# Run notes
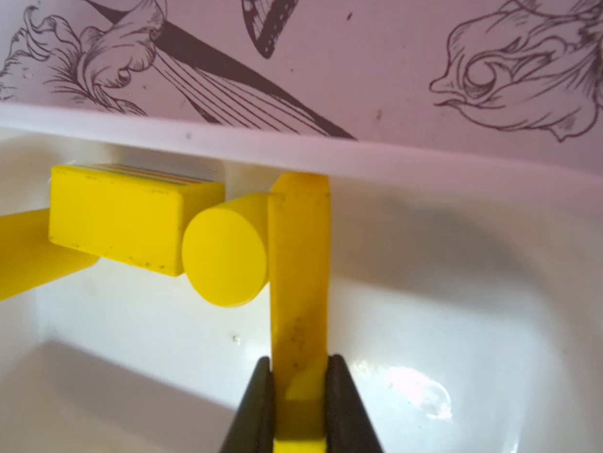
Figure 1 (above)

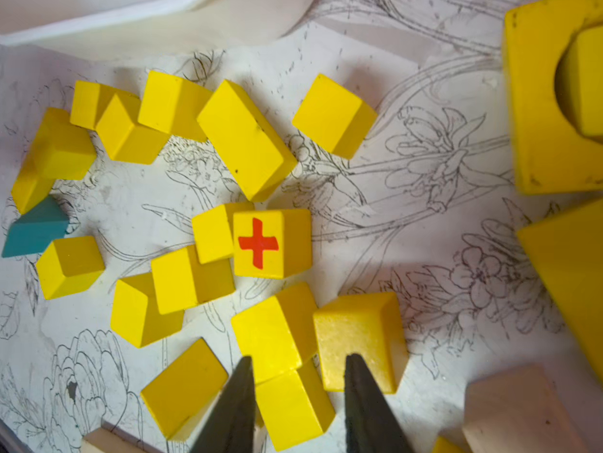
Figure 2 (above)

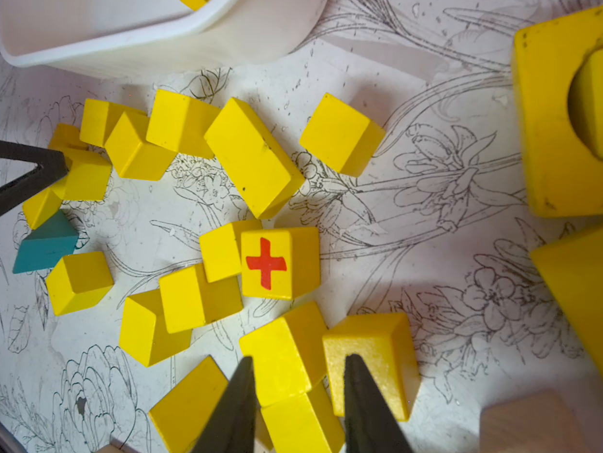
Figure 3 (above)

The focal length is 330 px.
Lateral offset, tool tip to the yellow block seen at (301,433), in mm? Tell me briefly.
Probably 1 mm to the right.
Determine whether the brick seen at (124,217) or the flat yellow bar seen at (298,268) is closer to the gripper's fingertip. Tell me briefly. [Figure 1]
Nearer: the flat yellow bar
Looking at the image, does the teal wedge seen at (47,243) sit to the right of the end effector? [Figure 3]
no
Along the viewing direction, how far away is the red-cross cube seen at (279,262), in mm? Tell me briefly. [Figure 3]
It's 147 mm away.
